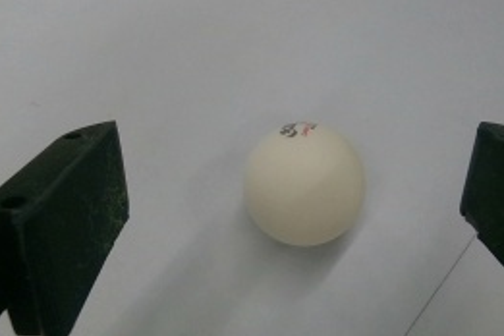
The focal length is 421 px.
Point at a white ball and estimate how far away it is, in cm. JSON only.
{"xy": [304, 184], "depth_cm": 12.0}
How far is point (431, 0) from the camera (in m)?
0.199
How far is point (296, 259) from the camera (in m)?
0.149
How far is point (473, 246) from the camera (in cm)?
15.5
